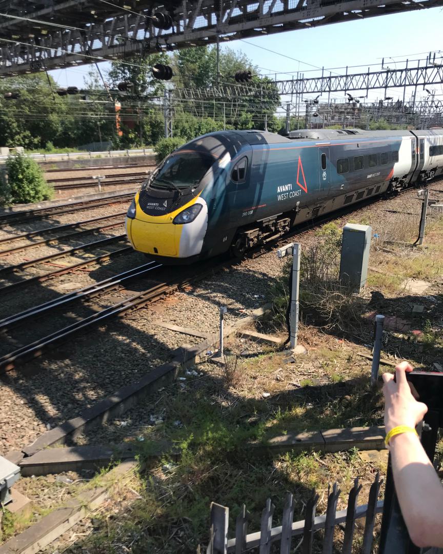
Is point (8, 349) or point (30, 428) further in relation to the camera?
point (8, 349)

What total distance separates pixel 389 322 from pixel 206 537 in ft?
15.5

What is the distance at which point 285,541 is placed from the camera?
229 cm

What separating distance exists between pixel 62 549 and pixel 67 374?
2.93 metres

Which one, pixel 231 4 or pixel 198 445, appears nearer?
pixel 198 445

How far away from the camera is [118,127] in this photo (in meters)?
55.0

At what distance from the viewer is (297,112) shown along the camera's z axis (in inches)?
1446

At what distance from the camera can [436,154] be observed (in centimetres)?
2153

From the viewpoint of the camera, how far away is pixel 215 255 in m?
9.45

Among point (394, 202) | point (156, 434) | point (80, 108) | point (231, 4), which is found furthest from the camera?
point (80, 108)

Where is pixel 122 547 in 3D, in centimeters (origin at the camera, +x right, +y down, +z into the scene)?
(-70, 192, 309)

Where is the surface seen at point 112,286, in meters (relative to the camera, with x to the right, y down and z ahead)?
(-2.20, 0.19, 8.73)

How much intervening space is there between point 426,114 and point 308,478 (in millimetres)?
58335

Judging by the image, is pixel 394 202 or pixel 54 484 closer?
pixel 54 484

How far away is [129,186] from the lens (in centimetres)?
2134

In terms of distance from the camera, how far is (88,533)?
325 cm

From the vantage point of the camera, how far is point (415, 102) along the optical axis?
1462 inches

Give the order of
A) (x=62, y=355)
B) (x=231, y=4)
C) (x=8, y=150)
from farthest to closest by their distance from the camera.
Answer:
(x=8, y=150)
(x=231, y=4)
(x=62, y=355)

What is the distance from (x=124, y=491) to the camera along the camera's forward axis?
3633mm

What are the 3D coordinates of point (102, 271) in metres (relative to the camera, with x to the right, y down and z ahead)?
(-2.69, -0.12, 9.86)

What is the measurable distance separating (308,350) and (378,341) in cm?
142

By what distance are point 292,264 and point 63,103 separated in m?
52.5

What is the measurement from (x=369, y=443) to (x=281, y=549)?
6.82ft
